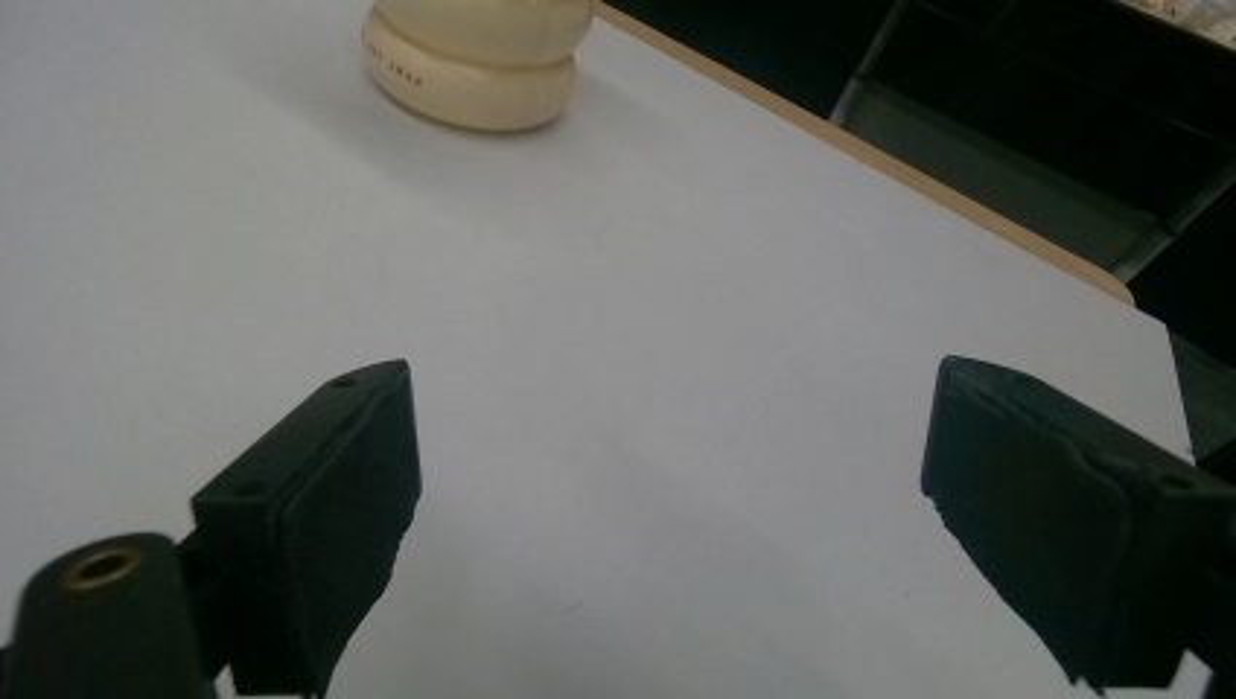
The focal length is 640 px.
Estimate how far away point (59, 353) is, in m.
0.164
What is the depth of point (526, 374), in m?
0.208
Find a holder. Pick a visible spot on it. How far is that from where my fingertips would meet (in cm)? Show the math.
Where the fingertips would meet: at (667, 386), depth ≈ 11.2 cm
Holder: at (476, 68), depth ≈ 27.7 cm
Forward = object depth - fingertip depth = 27.7 - 11.2 = 16.5 cm
Right of the fingertips ≈ -7.0 cm
Down from the fingertips ≈ -13.0 cm
Straight-line distance = √(forward² + right² + down²) = √(16.5² + (-7.0)² + (-13.0)²) = 22.1 cm
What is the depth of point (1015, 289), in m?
0.353
